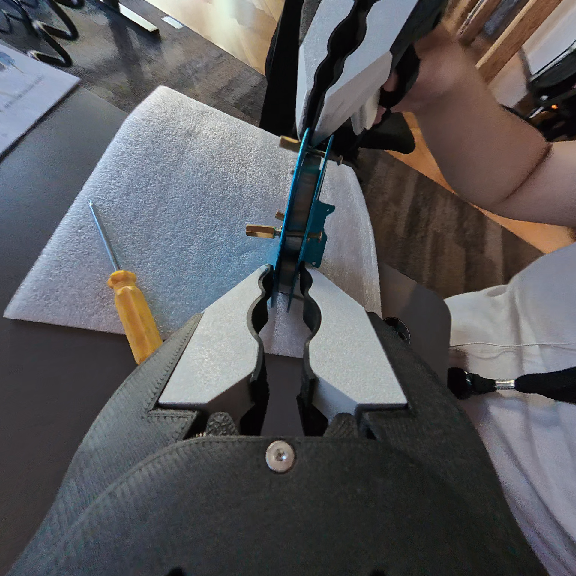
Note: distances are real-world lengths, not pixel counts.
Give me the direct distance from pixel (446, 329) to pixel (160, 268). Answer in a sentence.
Taking depth into account, pixel (446, 329) and pixel (160, 268) are 11 inches apart.
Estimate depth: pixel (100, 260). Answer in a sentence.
Pixel (100, 260) appears at a camera distance of 7 inches.
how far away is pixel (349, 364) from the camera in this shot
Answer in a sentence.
The z-distance from the camera to pixel (349, 364) is 3 inches.
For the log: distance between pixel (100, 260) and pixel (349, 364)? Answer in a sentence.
Pixel (100, 260) and pixel (349, 364) are 8 inches apart.
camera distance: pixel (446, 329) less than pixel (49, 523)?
no
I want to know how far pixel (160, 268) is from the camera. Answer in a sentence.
From the viewpoint of this photo, pixel (160, 268) is 8 inches away.
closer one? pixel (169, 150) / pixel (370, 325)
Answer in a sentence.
Comparing pixel (169, 150) and pixel (370, 325), the smaller distance from the camera belongs to pixel (370, 325).
